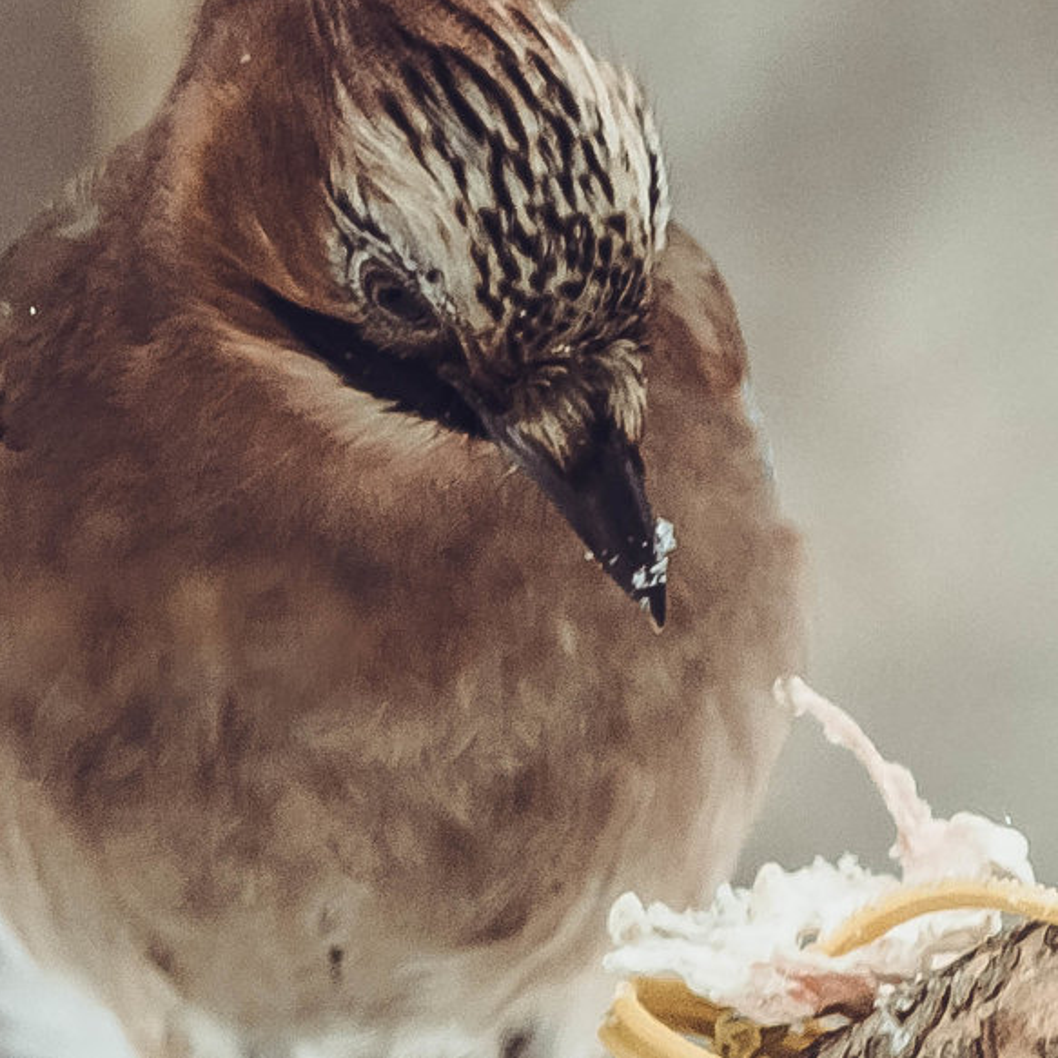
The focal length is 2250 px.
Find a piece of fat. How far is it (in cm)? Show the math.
Position in the image: (815, 901)
Opposite edges: (619, 977), (1011, 828)
Size in pixels = sqrt((1011 - 619)^2 + (977 - 828)^2) = 419 px
Actual size ≈ 4.3 cm
Distance = focal length * actual size / size in pixels = 2250 * 4.3 / 419 = 23.1 cm
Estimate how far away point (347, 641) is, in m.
0.240
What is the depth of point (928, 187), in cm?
24.3
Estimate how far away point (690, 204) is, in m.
0.242
